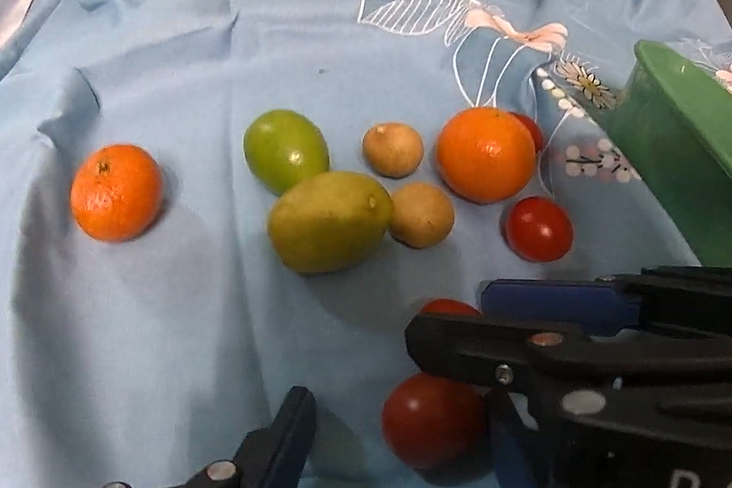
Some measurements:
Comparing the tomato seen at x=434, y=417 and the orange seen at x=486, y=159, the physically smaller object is the tomato.
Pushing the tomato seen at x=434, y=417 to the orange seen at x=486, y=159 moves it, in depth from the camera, farther
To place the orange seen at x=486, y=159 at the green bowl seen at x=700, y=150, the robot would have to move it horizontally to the right in the image.
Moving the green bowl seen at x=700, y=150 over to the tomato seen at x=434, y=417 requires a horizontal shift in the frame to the left.
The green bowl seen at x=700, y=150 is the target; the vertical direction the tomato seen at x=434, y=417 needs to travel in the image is up.
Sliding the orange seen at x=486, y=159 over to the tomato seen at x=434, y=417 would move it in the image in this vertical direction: down.
